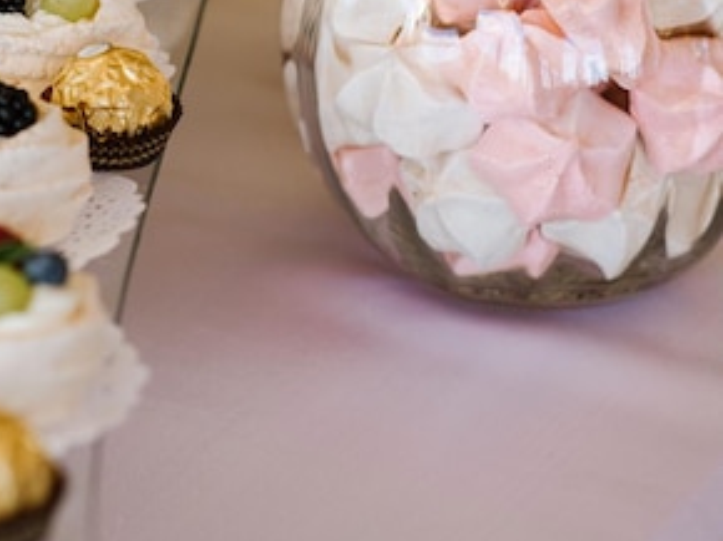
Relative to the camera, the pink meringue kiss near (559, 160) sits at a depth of 97 cm.
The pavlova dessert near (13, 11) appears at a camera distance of 103 cm.
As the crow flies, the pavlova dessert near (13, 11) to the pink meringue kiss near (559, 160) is 16 cm.
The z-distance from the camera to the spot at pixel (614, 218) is 99 cm.
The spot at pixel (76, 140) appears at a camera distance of 98 cm.
